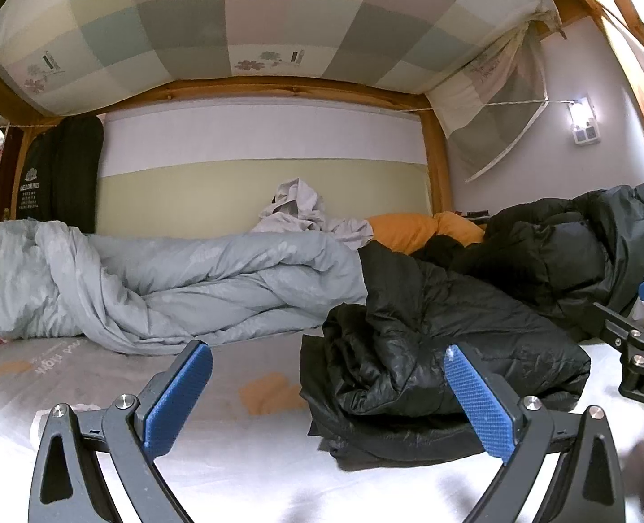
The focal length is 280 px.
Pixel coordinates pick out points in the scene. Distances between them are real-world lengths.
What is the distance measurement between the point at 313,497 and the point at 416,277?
0.748 feet

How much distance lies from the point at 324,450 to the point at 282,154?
1.001m

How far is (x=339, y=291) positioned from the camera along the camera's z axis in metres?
0.634

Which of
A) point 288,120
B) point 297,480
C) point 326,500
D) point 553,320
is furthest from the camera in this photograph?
point 288,120

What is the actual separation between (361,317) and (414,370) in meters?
0.086

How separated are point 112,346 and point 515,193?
4.105ft

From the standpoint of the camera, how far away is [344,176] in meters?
1.076

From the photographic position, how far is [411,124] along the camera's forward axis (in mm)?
1166

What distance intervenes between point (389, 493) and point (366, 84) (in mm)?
1247

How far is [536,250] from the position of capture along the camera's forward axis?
30.9cm

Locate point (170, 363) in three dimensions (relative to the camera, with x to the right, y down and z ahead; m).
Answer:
(-0.282, 0.188, 0.432)

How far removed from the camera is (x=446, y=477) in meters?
0.156

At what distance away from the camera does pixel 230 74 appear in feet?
2.716

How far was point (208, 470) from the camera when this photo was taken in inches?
7.29

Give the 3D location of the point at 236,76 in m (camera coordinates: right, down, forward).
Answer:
(-0.328, -0.708, 0.843)

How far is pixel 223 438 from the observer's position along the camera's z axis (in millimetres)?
240

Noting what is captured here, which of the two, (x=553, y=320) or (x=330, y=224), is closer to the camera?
(x=553, y=320)

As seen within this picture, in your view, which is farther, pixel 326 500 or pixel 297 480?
pixel 297 480

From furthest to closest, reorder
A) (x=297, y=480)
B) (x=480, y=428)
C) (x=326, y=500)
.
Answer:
1. (x=297, y=480)
2. (x=326, y=500)
3. (x=480, y=428)

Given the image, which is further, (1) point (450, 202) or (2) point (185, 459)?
(1) point (450, 202)

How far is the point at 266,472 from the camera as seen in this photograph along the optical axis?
7.52 inches

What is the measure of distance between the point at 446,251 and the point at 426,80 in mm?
750

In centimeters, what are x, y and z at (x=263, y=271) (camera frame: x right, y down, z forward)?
(-13.9, 2.3, 64.0)
